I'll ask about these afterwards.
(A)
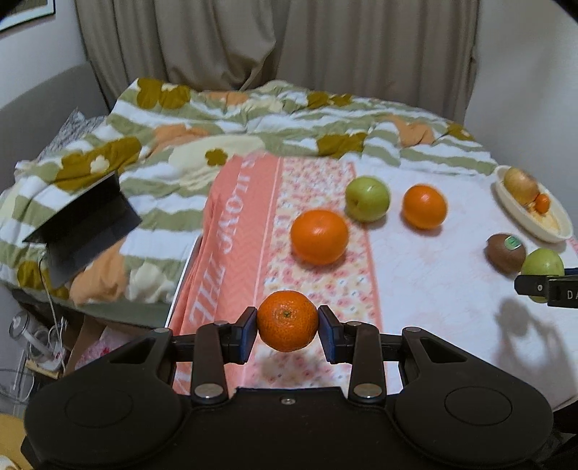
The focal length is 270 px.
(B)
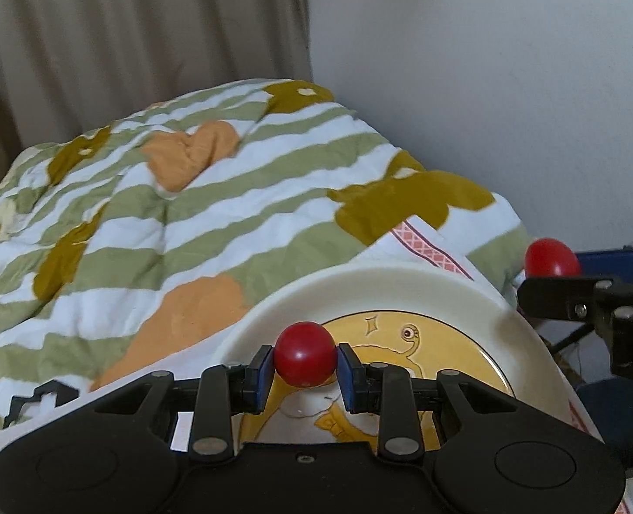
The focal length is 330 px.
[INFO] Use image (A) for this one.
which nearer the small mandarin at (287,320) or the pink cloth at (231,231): small mandarin
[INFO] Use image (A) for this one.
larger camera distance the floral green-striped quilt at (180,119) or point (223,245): floral green-striped quilt at (180,119)
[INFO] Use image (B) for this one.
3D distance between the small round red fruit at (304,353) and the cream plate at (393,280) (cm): 7.9
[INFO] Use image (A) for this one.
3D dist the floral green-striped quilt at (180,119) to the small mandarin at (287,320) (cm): 95.9
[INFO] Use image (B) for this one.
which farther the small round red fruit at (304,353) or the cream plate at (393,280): cream plate
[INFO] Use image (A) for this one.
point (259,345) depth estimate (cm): 21.4
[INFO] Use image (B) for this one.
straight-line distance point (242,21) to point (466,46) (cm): 81.5
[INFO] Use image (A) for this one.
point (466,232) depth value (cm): 30.7
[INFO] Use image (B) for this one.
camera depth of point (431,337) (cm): 18.5
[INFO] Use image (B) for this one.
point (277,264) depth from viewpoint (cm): 40.4
